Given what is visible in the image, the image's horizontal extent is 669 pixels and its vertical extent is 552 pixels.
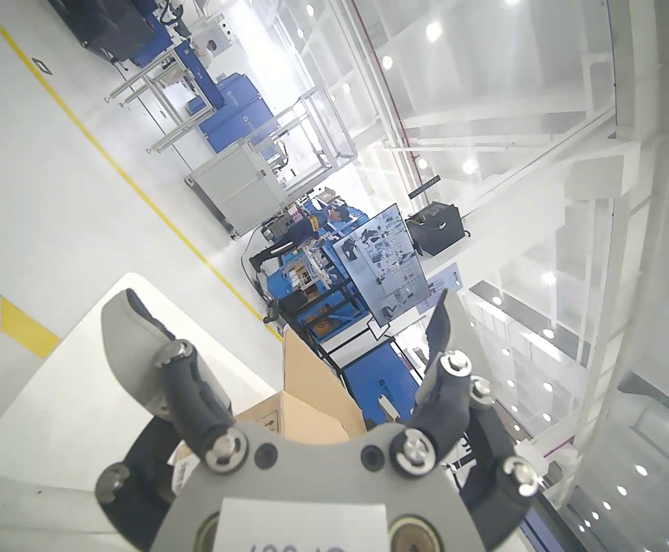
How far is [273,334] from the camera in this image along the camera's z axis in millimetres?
2614

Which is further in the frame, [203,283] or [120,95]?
[120,95]

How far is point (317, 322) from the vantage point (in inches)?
127.78

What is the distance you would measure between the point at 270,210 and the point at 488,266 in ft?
10.88

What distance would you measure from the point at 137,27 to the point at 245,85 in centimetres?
382.9

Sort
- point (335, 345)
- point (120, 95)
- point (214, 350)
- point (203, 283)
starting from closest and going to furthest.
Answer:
1. point (214, 350)
2. point (203, 283)
3. point (120, 95)
4. point (335, 345)

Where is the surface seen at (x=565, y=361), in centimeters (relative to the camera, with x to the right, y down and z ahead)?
(657.9, 215.8, 623.3)

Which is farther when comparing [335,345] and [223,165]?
[335,345]

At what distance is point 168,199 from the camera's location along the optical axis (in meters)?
2.21

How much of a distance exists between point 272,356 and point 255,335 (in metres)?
0.26

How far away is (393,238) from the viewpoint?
2.65 meters

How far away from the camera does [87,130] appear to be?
63.75 inches

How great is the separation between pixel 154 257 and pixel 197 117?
67.63 inches

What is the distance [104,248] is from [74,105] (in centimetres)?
136.1

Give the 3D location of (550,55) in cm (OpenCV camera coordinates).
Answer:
(415.7, -405.7, 393.1)

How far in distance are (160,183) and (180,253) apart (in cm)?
88.5

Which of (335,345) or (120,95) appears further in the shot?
(335,345)

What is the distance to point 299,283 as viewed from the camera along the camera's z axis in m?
3.57

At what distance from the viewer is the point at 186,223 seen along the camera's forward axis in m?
2.27

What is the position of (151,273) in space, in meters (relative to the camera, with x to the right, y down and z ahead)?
(-0.983, -0.043, 1.434)

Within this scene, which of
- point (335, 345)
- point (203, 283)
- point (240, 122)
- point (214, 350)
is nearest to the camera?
point (214, 350)

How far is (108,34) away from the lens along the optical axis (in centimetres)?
224.2

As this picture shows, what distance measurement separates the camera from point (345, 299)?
3057 millimetres
